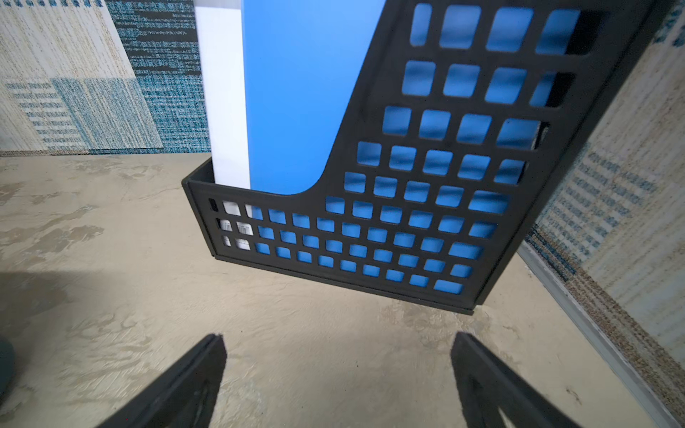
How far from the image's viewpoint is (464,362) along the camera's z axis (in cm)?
8.8

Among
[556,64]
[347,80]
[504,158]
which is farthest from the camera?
[347,80]

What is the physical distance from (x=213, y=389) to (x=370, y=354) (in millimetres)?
131

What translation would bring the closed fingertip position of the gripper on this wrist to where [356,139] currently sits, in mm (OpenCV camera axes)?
(11, -92, 52)

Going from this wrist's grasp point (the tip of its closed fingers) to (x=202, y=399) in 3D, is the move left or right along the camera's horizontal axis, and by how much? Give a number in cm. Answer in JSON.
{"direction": "left", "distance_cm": 4.7}

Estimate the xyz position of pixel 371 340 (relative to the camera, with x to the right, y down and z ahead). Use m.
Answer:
(0.027, 0.098, 0.197)

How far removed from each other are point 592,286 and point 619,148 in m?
0.136

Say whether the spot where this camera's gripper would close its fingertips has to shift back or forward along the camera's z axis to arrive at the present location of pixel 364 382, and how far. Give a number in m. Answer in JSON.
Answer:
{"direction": "forward", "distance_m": 0.080}

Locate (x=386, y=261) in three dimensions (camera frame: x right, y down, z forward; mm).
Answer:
(41, 39, 204)

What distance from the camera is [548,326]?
0.210 metres

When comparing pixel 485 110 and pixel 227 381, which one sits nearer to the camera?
pixel 485 110

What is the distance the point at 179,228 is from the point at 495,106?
321mm

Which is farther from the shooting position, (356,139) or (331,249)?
(331,249)

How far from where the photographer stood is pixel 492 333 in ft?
0.670

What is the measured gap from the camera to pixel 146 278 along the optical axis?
234mm

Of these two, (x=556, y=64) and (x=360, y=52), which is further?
(x=360, y=52)

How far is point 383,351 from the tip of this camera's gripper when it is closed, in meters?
0.115

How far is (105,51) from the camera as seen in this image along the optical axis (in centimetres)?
37.0

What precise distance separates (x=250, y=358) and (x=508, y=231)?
0.672 feet

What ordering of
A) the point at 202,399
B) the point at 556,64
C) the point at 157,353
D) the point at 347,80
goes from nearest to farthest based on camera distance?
1. the point at 202,399
2. the point at 556,64
3. the point at 347,80
4. the point at 157,353

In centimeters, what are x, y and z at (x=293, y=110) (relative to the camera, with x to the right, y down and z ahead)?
(-3.3, -7.1, 17.9)

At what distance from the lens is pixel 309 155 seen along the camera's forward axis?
190mm

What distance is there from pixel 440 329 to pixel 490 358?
0.468 ft

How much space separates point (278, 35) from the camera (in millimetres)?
161

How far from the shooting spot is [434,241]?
18.2 cm

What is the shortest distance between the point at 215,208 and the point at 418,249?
0.177m

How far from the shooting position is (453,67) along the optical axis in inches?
4.67
